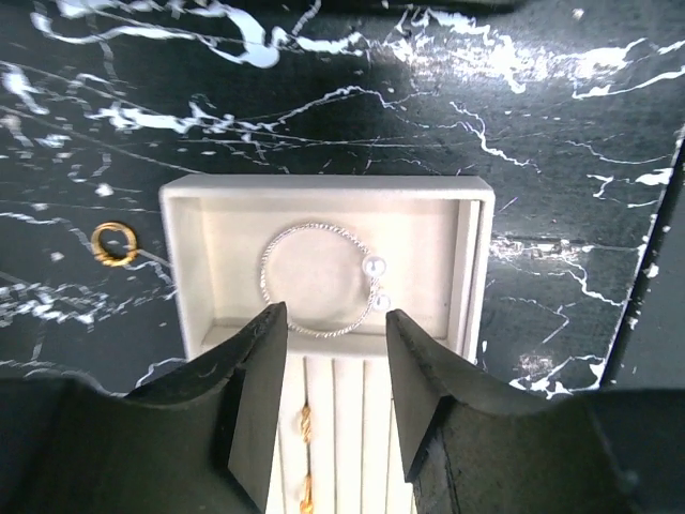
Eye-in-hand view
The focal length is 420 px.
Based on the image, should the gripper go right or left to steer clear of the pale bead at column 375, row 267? left
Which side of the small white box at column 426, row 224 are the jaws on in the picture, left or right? left
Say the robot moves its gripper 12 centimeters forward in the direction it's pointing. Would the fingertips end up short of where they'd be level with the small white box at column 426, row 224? nope
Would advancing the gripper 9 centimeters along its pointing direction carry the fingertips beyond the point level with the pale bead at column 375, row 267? yep
